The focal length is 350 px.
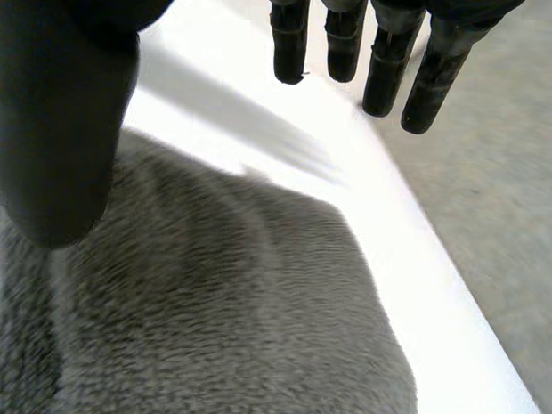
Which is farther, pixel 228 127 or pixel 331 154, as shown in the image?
pixel 331 154

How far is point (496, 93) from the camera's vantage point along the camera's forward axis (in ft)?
2.171

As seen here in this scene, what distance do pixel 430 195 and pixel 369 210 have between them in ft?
0.888

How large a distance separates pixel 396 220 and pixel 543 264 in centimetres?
23.9

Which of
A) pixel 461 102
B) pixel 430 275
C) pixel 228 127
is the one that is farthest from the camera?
pixel 461 102

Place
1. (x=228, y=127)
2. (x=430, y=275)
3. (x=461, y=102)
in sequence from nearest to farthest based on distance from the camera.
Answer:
(x=228, y=127)
(x=430, y=275)
(x=461, y=102)

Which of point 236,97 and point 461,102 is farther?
point 461,102

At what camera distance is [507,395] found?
0.460 meters

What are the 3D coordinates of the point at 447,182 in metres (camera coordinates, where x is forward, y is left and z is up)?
(0.691, -0.339, 0.049)

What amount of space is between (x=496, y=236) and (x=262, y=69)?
0.487 m

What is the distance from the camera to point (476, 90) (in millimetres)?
691

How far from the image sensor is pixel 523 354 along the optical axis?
54.2cm

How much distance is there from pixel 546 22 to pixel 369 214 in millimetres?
510

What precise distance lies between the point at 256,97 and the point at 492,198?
463mm

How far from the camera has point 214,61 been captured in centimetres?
43.7

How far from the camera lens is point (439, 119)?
2.407 feet

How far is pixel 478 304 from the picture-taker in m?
0.600

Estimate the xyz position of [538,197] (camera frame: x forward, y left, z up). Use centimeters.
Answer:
(57.5, -43.4, 1.6)

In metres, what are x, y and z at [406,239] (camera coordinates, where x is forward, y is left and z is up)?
(0.547, -0.204, -0.051)

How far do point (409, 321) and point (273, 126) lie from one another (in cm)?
28.2

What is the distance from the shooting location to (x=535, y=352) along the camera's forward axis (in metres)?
0.533

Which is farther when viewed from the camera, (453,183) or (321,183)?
(453,183)

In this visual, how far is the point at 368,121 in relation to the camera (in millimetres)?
849
